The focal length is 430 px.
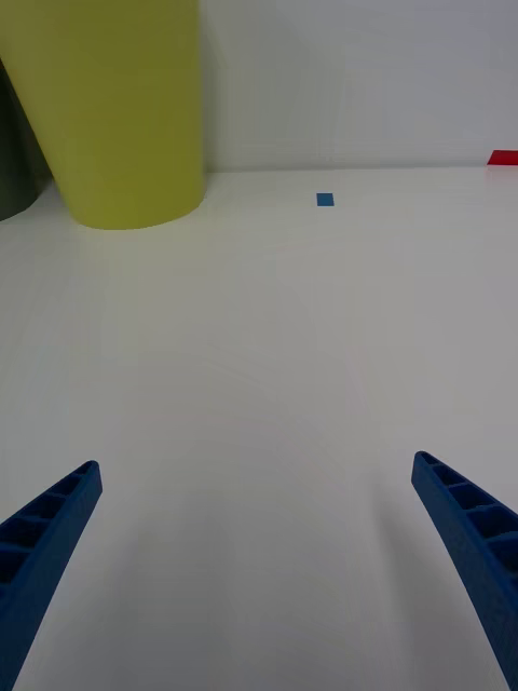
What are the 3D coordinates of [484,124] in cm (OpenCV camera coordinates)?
(29.1, -28.4, 53.1)

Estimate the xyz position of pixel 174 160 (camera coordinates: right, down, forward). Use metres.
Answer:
(-0.081, -0.189, 0.425)

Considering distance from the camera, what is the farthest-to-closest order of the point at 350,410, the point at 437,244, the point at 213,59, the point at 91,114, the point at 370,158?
the point at 370,158
the point at 213,59
the point at 437,244
the point at 91,114
the point at 350,410

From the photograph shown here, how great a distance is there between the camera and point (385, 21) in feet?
1.526

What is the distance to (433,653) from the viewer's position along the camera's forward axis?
0.152m

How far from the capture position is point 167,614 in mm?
166

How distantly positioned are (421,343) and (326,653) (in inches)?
7.68

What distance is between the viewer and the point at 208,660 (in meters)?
0.154

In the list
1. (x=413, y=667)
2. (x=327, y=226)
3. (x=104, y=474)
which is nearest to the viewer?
(x=413, y=667)

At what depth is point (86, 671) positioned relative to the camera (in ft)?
0.500

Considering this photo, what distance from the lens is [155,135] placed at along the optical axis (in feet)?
1.299

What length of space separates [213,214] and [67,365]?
0.840ft

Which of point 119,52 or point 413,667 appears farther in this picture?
point 119,52

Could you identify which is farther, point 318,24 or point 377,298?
point 318,24

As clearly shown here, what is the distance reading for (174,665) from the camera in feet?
0.502

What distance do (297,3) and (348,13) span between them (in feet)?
0.187

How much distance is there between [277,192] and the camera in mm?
509

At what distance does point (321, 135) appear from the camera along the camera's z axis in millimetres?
545

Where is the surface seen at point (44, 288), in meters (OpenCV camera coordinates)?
(-0.179, -0.051, 0.361)

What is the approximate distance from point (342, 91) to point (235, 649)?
56.6 centimetres

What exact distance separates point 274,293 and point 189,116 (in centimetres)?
21.6

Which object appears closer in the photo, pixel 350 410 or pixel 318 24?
pixel 350 410

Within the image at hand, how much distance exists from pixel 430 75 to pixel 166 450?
0.532m
